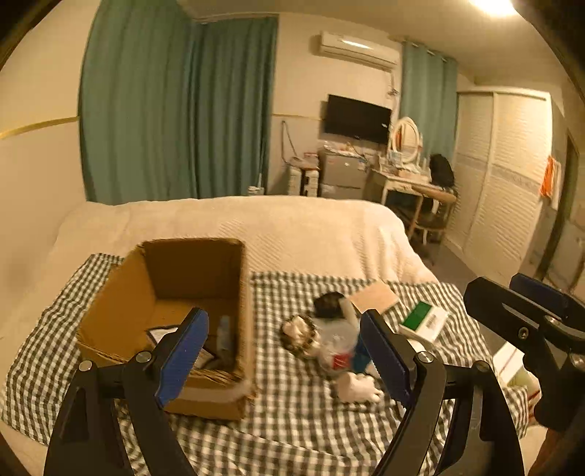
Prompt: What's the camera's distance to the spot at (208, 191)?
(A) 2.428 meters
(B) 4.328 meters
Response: A

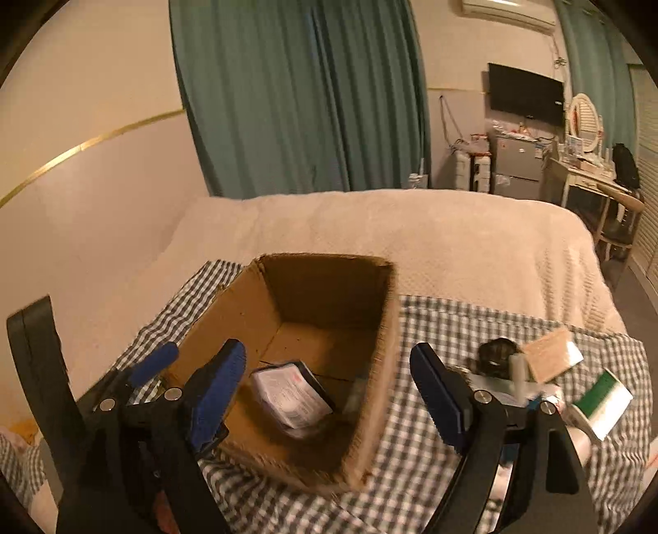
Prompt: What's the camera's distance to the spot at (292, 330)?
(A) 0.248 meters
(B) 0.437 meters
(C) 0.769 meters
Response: B

